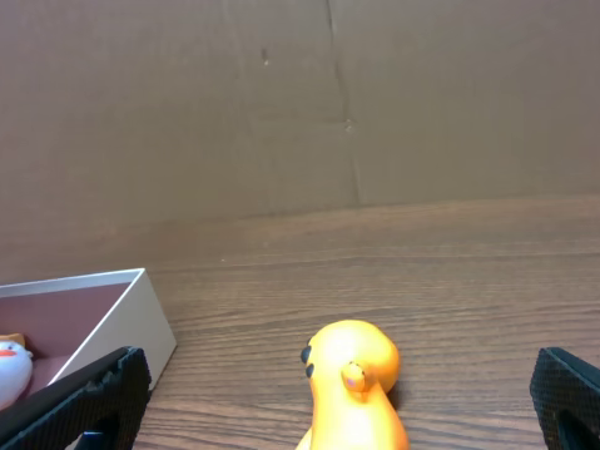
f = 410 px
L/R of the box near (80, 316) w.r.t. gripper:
left
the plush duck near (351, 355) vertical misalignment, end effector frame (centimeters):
12.6 down
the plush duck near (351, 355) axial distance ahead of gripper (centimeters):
14.3
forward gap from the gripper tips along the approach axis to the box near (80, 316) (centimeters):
25.0
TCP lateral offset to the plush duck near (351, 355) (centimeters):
1.1 right
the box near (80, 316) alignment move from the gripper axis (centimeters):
25.2 left; 17.8 down
